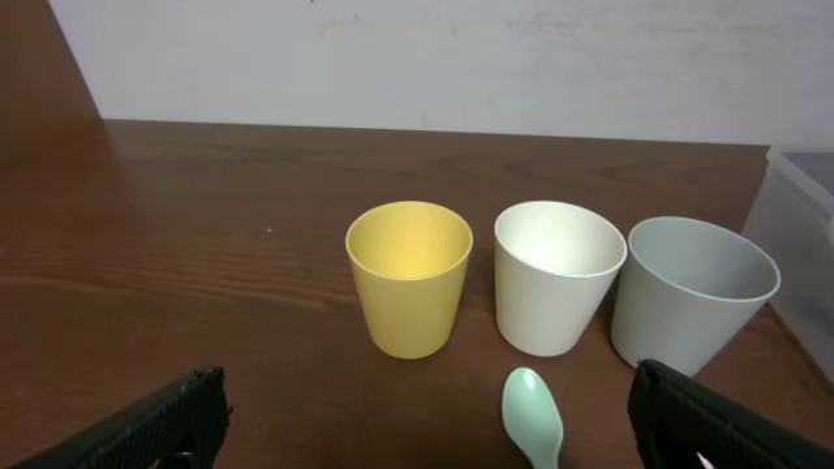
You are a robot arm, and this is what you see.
Does the TCP fall short of the yellow cup at pixel [409, 236] after 9 cm along its heading?
yes
